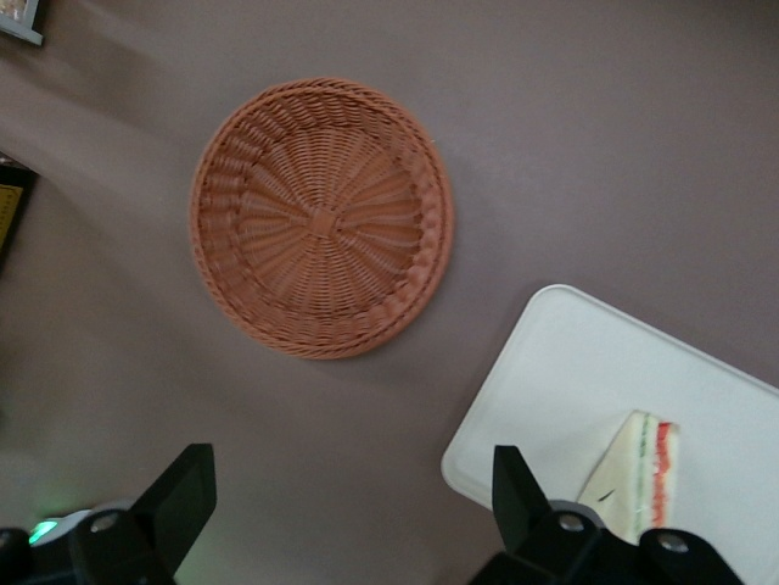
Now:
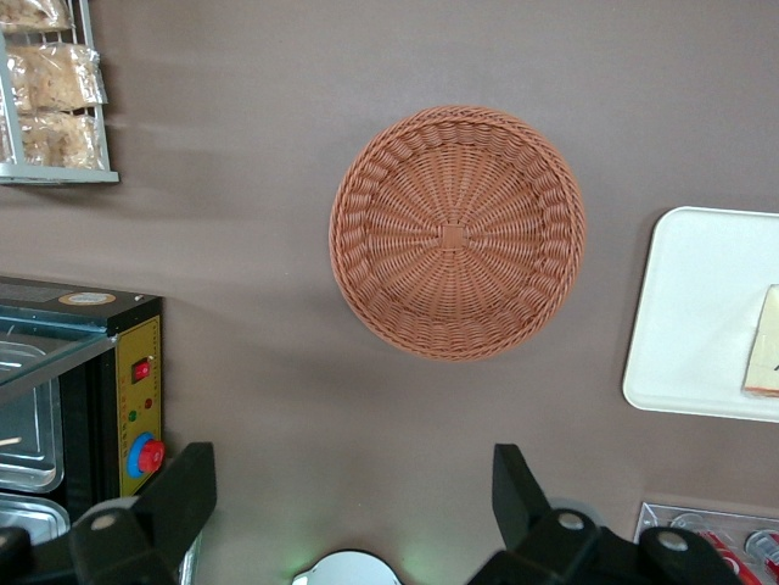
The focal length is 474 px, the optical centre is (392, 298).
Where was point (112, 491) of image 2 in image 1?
out of view
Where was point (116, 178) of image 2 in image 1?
[39, 41]
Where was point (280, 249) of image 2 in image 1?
[163, 172]
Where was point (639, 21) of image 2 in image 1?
[585, 80]
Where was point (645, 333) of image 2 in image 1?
[487, 407]
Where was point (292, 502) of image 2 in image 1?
[78, 437]
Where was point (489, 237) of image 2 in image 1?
[359, 237]
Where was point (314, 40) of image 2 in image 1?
out of view
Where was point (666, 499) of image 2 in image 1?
out of view
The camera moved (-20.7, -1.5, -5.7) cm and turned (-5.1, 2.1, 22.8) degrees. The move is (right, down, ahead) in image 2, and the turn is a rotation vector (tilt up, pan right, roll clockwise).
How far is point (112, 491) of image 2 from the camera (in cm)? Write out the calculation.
Match in image 1: out of view, so can't triangulate
Depth by eye ≈ 57.9 cm
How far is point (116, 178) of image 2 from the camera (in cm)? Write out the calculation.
Match in image 1: (39, 41)
Lens distortion: small
Corrected for the turn = (39, 41) rotated by (5.1, -2.1, -22.8) degrees = (-91, 152)
Shift in x = -91 − 116 = -207 px
Pixels from centre = -91 − 392 = -483 px
Depth = (focal length × move right − pixels from centre × move ahead) ÷ shift = (474 × (-20.7) − (-483) × (-5.7)) ÷ (-207) = (-9811.8 − 2753.1) ÷ (-207) = -12564.9 ÷ (-207) = 60.7 cm
